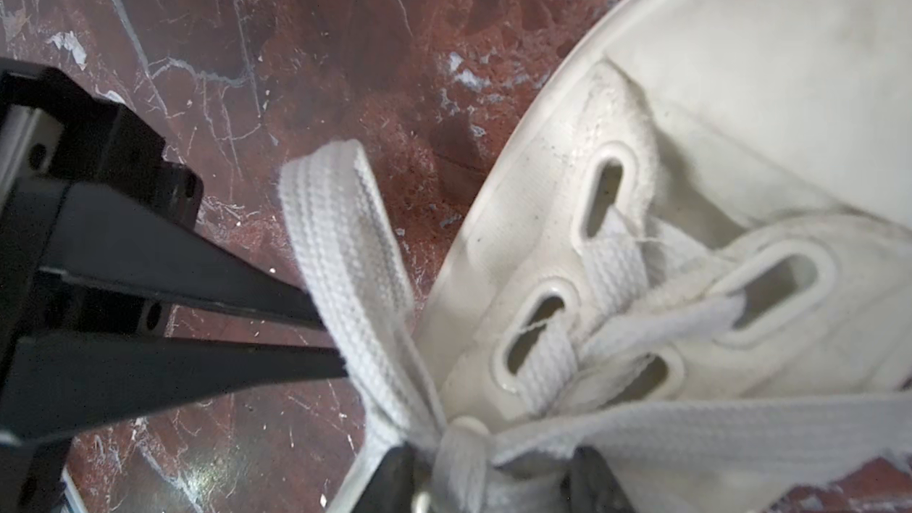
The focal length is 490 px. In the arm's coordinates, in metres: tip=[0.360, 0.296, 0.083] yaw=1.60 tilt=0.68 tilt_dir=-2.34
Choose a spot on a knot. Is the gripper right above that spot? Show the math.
Knot: pixel (460, 440)
Going straight down, the gripper lands at: (479, 469)
Offset right in the picture ≈ -0.003 m
Offset up in the picture ≈ 0.006 m
Picture right, in the arm's axes = (cos(yaw), sin(yaw)) = (cos(1.60), sin(1.60)) = (-0.029, 1.000)
Picture up, in the arm's axes = (-sin(yaw), cos(yaw)) = (-1.000, -0.029)
Move = offset right * picture right + offset up * picture up = -0.003 * (-0.029, 1.000) + 0.006 * (-1.000, -0.029) = (-0.006, -0.003) m
Goal = tip + move = (0.360, 0.296) + (-0.006, -0.003) = (0.354, 0.293) m
Length of the move = sqrt((-0.006)^2 + (-0.003)^2) = 0.007 m
Lined up (within 0.02 m)? 0.007 < 0.02, so yes
